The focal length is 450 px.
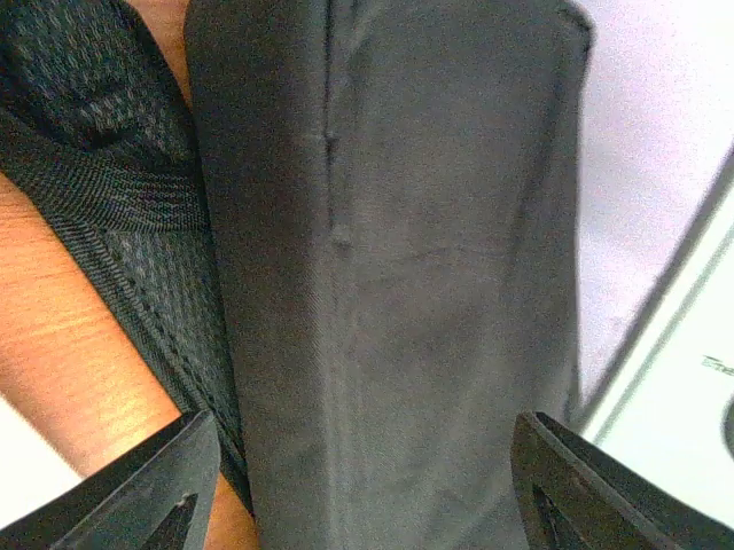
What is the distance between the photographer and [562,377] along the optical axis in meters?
0.337

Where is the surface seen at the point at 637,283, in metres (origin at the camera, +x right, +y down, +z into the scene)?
(0.326, 0.007, 0.528)

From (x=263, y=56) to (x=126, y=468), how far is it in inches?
4.67

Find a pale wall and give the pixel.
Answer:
[654,138]

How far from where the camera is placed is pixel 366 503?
0.176 metres

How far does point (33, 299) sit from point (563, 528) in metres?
0.157

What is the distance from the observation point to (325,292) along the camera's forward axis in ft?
0.469

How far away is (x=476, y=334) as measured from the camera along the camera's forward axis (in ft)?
0.784

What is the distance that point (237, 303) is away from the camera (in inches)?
6.21

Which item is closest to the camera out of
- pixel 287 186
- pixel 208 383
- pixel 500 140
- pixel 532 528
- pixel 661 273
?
pixel 532 528

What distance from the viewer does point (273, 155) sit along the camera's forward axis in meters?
0.139

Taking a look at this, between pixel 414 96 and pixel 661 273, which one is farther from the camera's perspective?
pixel 661 273

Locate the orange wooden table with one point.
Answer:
(69,367)

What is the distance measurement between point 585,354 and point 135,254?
1.900ft

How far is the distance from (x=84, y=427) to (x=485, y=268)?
0.191 metres

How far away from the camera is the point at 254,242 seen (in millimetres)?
149

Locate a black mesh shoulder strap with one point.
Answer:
(127, 229)

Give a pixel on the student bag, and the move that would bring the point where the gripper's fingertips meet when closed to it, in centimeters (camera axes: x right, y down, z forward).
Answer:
[413, 264], offset (2.1, -4.0, 9.7)

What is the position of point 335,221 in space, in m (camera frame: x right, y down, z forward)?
(-0.009, -0.018, 0.145)

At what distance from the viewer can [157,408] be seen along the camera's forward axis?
0.554ft

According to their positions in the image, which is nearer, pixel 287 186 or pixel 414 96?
pixel 287 186
